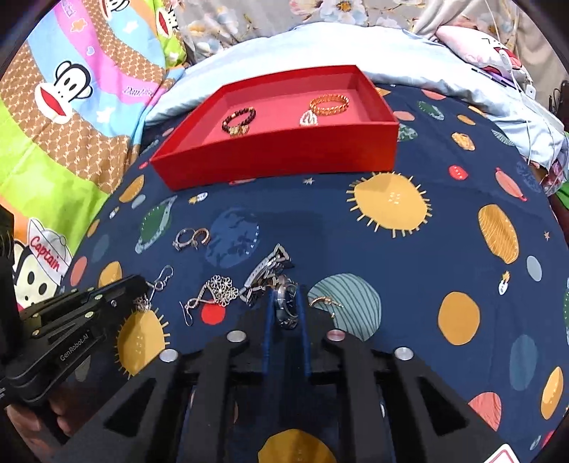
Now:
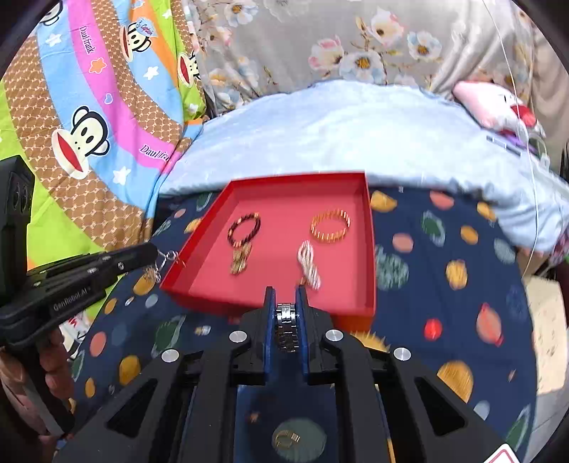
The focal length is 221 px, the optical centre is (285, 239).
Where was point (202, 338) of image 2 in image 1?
[198, 205]
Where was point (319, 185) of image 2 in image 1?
[312, 79]
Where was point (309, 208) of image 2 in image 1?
[304, 98]
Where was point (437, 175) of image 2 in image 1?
[426, 77]
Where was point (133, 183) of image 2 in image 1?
[117, 119]
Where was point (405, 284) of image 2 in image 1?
[416, 138]
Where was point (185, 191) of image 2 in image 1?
[173, 112]
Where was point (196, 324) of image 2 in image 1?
[190, 197]
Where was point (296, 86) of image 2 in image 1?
[277, 29]
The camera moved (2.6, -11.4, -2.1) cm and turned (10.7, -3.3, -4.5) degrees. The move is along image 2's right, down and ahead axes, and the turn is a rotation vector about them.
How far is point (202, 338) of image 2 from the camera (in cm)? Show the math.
In image 1: (198, 205)
Lens distortion: too large to triangulate
Depth ≈ 22.9 cm
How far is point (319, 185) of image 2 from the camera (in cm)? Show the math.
In image 1: (312, 79)
Lens distortion: too large to triangulate
Depth ≈ 36.0 cm
